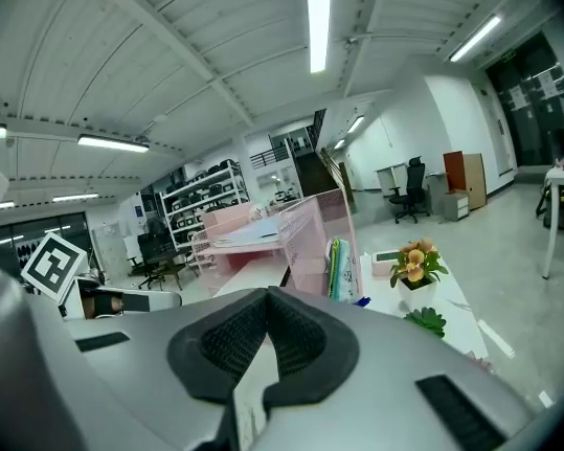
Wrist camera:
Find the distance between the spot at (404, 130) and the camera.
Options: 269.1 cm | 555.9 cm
269.1 cm
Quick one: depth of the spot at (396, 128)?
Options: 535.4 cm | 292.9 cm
292.9 cm
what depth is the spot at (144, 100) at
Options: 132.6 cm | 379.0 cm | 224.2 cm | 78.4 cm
132.6 cm
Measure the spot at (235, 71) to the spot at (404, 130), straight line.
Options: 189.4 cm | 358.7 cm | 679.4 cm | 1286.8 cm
358.7 cm
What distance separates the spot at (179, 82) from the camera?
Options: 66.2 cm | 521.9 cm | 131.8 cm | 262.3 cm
131.8 cm
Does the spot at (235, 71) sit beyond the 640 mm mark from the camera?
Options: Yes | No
Yes
